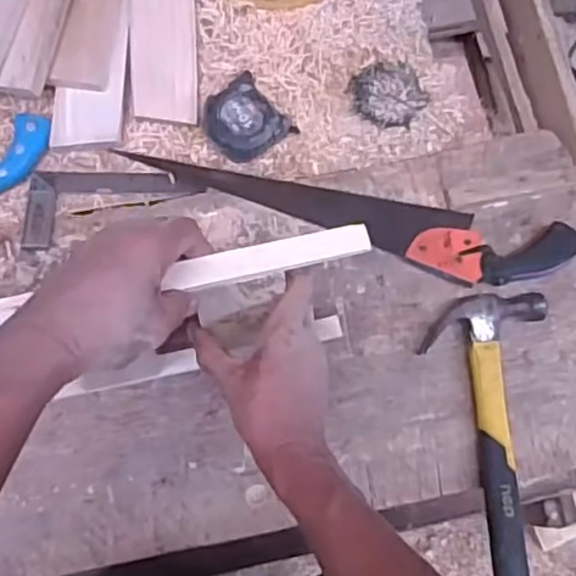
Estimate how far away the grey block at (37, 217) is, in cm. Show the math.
Endpoints: (46, 172), (35, 252)
Physical span ≈ 8.8 cm
Span in pixels = √((46 − 35)² + (252 − 172)²) = 81 px
Focal length ≈ 700 px
Distance from the camera = focal length × physical span ÷ span in pixels = 700 × 8.8 ÷ 81 = 76.0 cm
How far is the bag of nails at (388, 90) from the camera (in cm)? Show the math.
Endpoints: (349, 95), (429, 95)
Physical span ≈ 9.4 cm
Span in pixels = 429 − 349 = 80 px
Distance from the camera = focal length × physical span ÷ span in pixels = 700 × 9.4 ÷ 80 = 82.2 cm
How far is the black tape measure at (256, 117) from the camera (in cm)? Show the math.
Endpoints: (216, 92), (267, 151)
Physical span ≈ 8.8 cm
Span in pixels = √((267 − 216)² + (151 − 92)²) = 78 px
Distance from the camera = focal length × physical span ÷ span in pixels = 700 × 8.8 ÷ 78 = 79.0 cm
